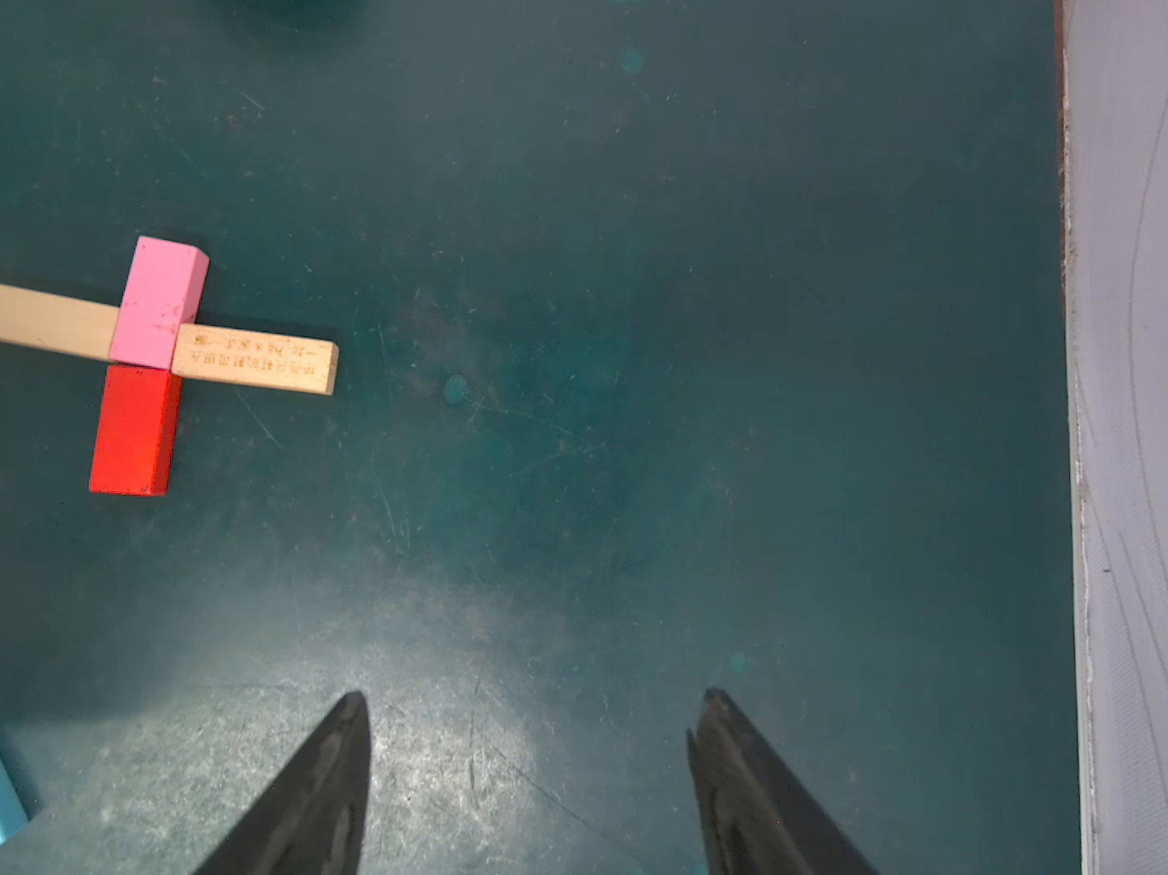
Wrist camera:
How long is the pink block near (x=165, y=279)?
Looks like 0.063 m.
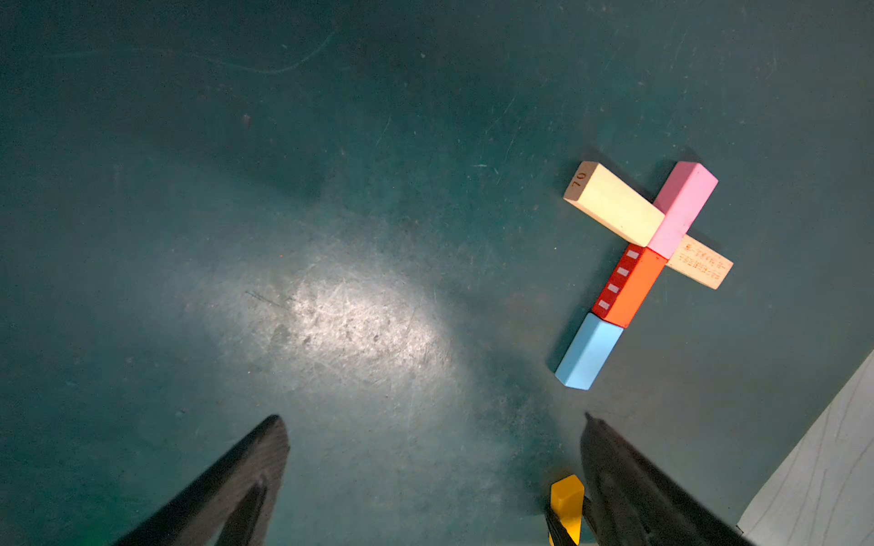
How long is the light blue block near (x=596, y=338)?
Looks like 0.054 m.
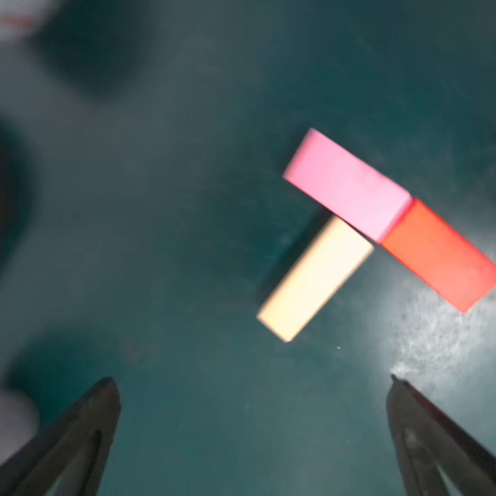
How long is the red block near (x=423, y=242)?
Looks like 0.056 m.
